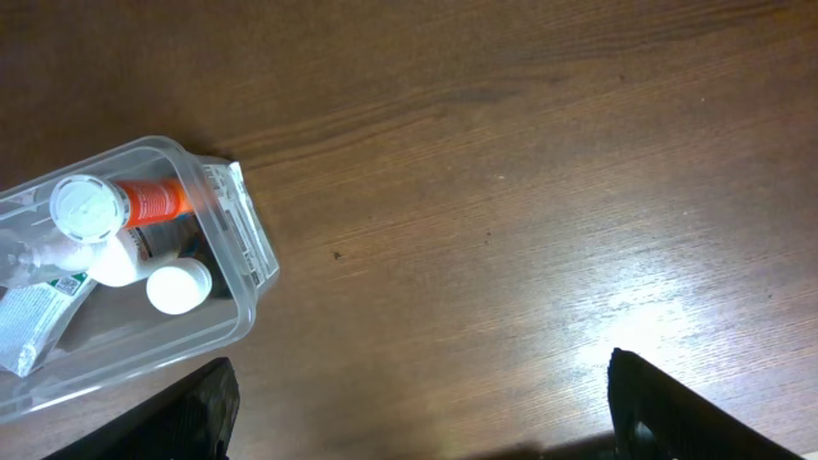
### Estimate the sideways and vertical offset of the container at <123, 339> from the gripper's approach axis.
Left: 25.2 cm, down: 17.0 cm.

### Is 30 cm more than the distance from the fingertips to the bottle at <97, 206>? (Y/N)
Y.

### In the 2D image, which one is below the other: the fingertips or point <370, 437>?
Point <370, 437>.

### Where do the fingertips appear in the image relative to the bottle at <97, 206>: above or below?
Below.

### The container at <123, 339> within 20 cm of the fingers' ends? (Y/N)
N.

